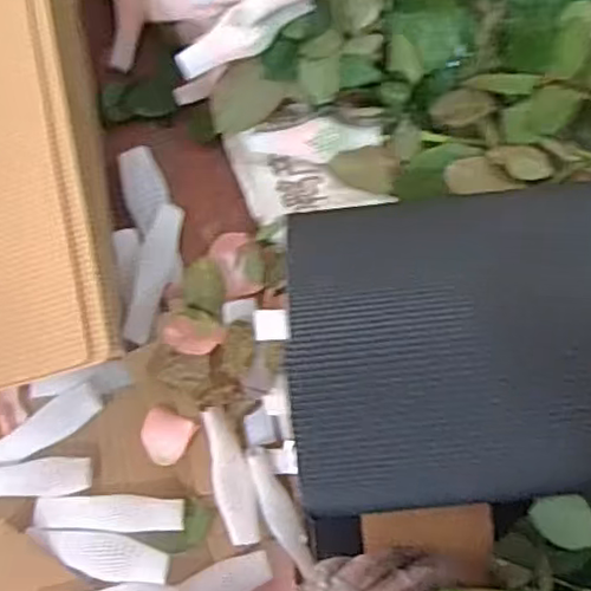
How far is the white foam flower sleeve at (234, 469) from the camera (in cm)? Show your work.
Opposite edges: (213, 408), (247, 547)
Actual size ≈ 9.5 cm
Size in the image = √((247 − 213)² + (547 − 408)²) = 143 px
Focal length ≈ 750 px
Distance = focal length × actual size / size in the image = 750 × 9.5 / 143 = 49.8 cm
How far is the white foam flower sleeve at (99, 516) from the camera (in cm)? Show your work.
Opposite edges: (32, 513), (185, 513)
Actual size ≈ 10.0 cm
Size in the image = 185 − 32 = 153 px
Distance = focal length × actual size / size in the image = 750 × 10.0 / 153 = 49.0 cm
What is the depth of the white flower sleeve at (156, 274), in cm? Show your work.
Opposite edges: (171, 203), (141, 345)
Actual size ≈ 10.5 cm
Size in the image = √((171 − 141)² + (345 − 203)²) = 145 px
Distance = focal length × actual size / size in the image = 750 × 10.5 / 145 = 54.3 cm
